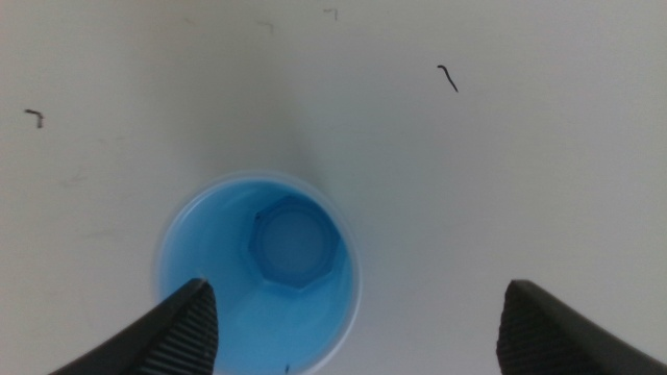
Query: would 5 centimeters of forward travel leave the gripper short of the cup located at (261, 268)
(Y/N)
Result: Y
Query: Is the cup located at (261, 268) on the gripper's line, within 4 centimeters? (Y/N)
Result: N
